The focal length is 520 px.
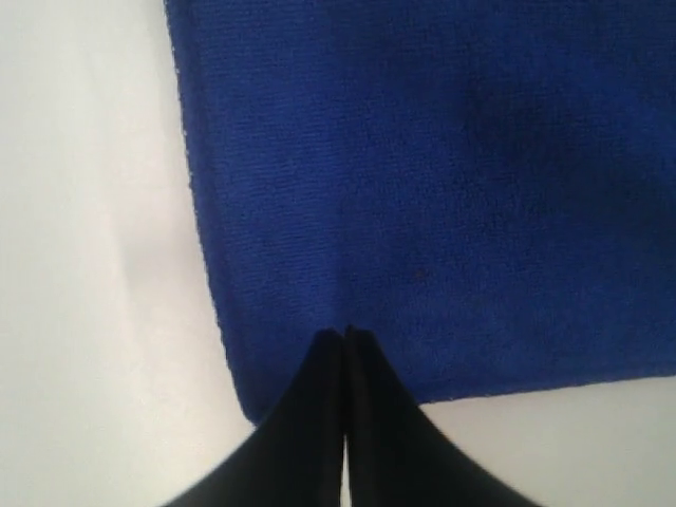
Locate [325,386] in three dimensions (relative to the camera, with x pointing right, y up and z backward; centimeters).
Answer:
(-0.2, -2.7, -9.0)

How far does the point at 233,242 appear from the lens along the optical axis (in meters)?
0.126

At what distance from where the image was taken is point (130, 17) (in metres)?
0.126

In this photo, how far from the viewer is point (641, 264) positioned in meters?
0.139

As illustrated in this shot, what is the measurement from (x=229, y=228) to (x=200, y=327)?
0.116 feet

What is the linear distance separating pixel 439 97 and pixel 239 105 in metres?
0.048

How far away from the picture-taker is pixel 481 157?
0.130 meters

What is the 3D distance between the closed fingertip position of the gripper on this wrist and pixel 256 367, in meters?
0.026

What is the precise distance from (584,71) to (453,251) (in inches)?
2.11

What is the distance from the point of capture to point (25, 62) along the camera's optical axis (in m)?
0.128

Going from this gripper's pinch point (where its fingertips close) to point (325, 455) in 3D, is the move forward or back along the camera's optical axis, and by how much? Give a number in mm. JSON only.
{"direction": "back", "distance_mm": 49}

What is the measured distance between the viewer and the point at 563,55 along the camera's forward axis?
12.6 centimetres

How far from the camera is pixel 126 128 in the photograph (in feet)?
0.433

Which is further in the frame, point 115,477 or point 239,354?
point 115,477

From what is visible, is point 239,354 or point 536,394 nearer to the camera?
point 239,354

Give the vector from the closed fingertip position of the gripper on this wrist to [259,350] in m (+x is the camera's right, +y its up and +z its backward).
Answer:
(-0.021, 0.001, -0.012)

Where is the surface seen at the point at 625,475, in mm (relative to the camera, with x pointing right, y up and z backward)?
(87, -74, -158)

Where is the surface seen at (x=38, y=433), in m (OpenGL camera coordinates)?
(-0.085, -0.058, -0.150)

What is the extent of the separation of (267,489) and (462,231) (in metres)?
0.087

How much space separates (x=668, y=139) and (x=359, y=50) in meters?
0.080

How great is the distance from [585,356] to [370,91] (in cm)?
9.2

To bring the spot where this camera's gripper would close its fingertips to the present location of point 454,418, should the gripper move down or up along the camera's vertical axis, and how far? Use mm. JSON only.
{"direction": "down", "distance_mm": 23}

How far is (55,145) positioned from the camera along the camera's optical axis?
0.132 m

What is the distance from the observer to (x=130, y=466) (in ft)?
0.501
